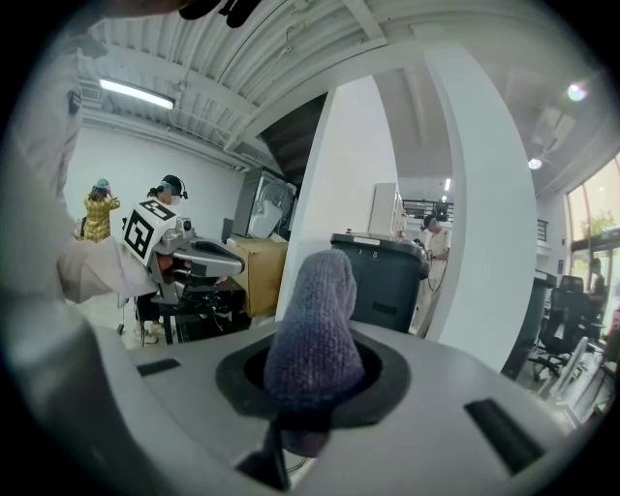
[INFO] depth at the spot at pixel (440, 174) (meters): 3.14
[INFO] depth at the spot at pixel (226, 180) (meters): 2.64
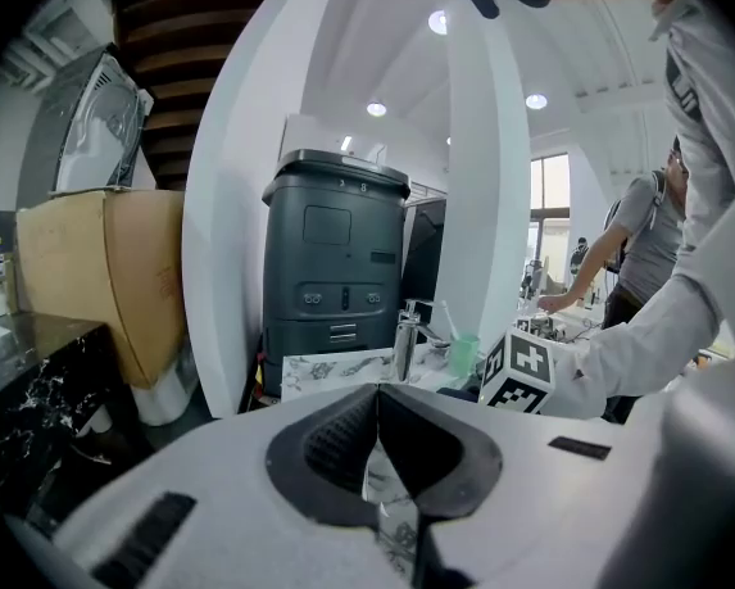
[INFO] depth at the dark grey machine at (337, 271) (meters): 0.65
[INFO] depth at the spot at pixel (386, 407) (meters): 0.09
